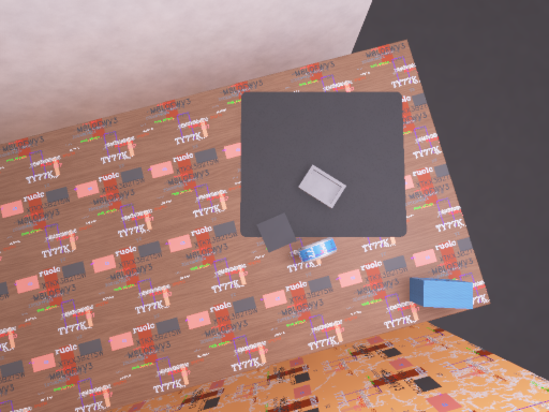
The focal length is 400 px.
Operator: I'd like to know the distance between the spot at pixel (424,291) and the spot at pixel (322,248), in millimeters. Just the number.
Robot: 232
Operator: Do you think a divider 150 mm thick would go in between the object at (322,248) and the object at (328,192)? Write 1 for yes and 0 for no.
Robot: 0
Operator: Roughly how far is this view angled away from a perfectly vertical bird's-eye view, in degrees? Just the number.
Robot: 6
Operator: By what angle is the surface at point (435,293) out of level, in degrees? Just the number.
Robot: 0
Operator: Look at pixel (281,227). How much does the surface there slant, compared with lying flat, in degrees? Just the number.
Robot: 0
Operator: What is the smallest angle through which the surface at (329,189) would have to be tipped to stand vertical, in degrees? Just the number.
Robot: 89
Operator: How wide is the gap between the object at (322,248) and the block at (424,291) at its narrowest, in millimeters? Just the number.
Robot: 189
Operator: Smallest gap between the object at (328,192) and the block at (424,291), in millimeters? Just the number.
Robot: 243
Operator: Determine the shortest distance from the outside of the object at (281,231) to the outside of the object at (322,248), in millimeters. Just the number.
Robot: 22
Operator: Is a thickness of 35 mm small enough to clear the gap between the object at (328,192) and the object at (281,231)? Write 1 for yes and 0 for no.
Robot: 1
